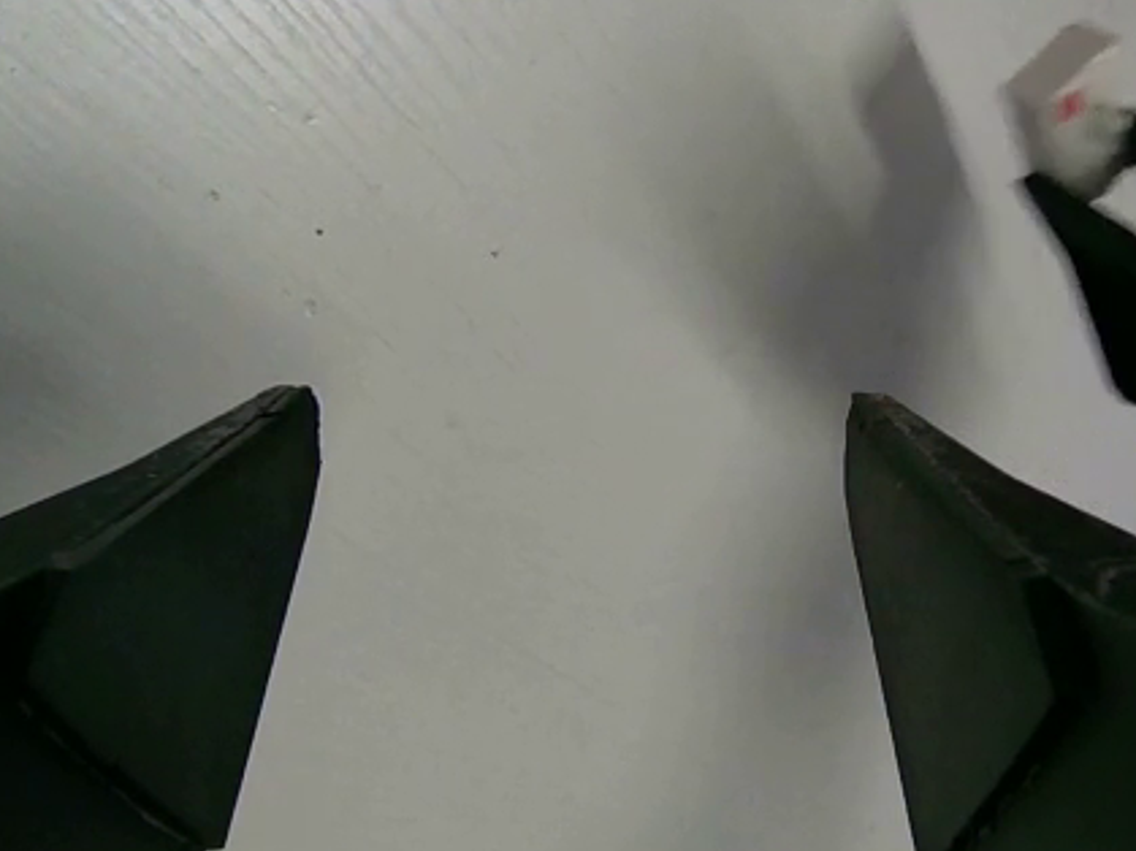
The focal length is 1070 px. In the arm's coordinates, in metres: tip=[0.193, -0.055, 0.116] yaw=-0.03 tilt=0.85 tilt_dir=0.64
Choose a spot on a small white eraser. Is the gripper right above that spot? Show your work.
Small white eraser: pixel (1072, 123)
Spot straight below the gripper: (249, 226)
Gap right in the image ≈ 0.218 m
Gap up in the image ≈ 0.001 m
Image right, in the arm's axes = (cos(yaw), sin(yaw)) = (cos(-0.03), sin(-0.03)) = (1.000, -0.030)
Image up, in the arm's axes = (-sin(yaw), cos(yaw)) = (0.030, 1.000)
Move = gap right × image right + gap up × image up = 0.218 × (1.000, -0.030) + 0.001 × (0.030, 1.000) = (0.218, -0.006) m
Goal = tip + move = (0.193, -0.055) + (0.218, -0.006) = (0.411, -0.061) m
Distance to move = √(0.218² + (-0.006)²) = 0.218 m
Lined up (within 0.02 m)? 0.218 ≥ 0.02, so no
